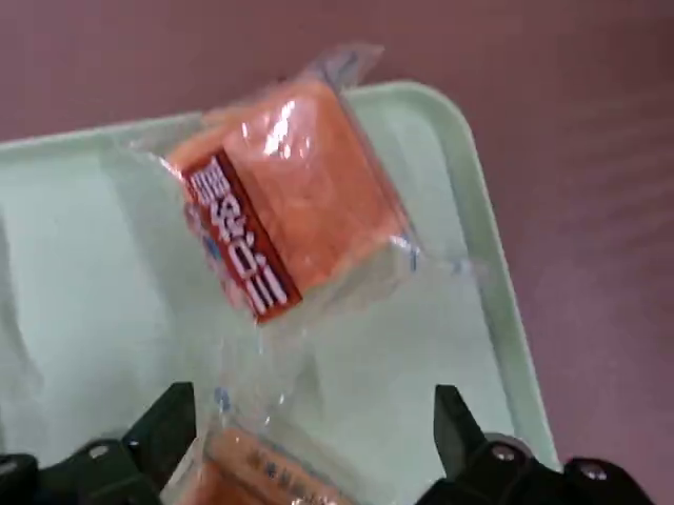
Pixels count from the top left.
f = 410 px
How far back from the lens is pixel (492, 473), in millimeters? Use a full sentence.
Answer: The estimated depth of pixel (492, 473) from the camera is 88mm.
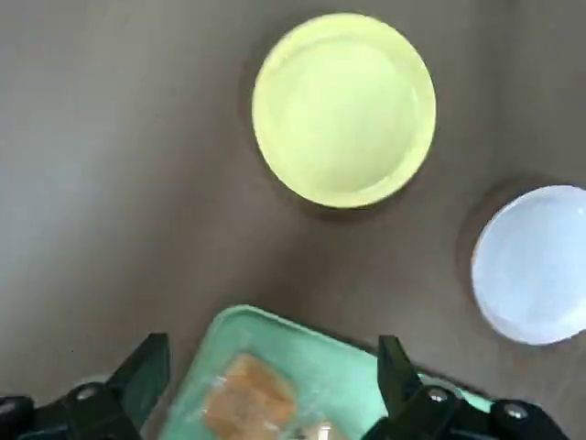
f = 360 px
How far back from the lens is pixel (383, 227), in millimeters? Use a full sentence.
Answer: The estimated depth of pixel (383, 227) from the camera is 391mm.
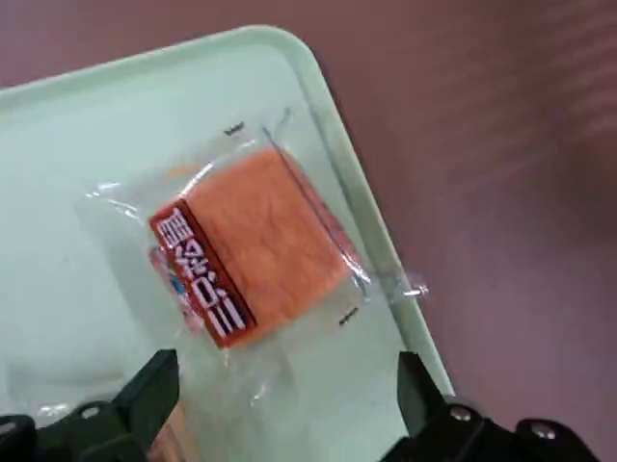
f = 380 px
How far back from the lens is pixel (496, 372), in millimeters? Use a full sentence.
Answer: The estimated depth of pixel (496, 372) from the camera is 205mm.
